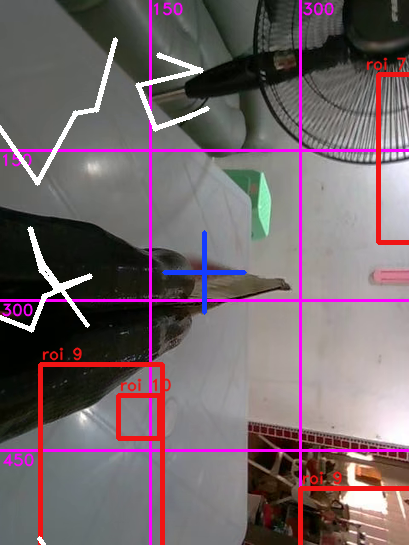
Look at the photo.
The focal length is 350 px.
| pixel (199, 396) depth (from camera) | 529 millimetres |
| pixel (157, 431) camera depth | 402 millimetres |
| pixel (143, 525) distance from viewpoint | 374 millimetres |
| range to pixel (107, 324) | 64 millimetres |
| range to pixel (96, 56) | 299 millimetres |
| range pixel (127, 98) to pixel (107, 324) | 341 millimetres |
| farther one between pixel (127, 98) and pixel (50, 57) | Pixel (127, 98) |
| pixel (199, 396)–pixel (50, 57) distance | 454 millimetres |
